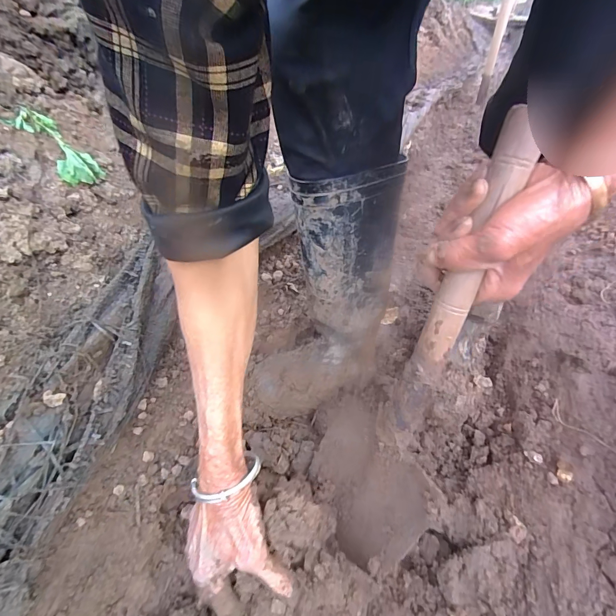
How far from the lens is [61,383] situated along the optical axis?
0.343 metres

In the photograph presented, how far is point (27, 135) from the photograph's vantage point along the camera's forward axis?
19.81 inches

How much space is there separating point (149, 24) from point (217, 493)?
12.71 inches

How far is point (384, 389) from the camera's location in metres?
0.572

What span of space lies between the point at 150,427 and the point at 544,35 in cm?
55.9

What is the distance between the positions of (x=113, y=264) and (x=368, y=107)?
0.381 meters

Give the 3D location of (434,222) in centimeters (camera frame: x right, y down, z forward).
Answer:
(37.7, -25.5, 106.6)

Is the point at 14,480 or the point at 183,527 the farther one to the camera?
the point at 183,527

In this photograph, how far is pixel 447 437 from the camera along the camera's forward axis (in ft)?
1.688

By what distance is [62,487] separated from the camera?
0.310 m

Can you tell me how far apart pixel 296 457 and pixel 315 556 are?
12.7 cm

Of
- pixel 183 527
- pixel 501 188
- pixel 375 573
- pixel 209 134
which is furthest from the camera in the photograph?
pixel 183 527

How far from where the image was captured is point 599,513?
37.1 centimetres

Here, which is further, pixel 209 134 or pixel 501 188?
pixel 501 188

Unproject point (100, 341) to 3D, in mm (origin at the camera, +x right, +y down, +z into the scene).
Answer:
(-219, 36, 377)

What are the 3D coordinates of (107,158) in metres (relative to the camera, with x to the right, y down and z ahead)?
(-0.327, -0.243, 0.582)

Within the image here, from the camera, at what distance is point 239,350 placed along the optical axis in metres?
0.309

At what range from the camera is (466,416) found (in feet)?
1.702

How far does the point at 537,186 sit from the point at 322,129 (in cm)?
18.4

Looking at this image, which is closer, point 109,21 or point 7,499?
point 109,21

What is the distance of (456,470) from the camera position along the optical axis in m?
0.482

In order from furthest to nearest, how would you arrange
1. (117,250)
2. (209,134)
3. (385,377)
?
(385,377) > (117,250) > (209,134)
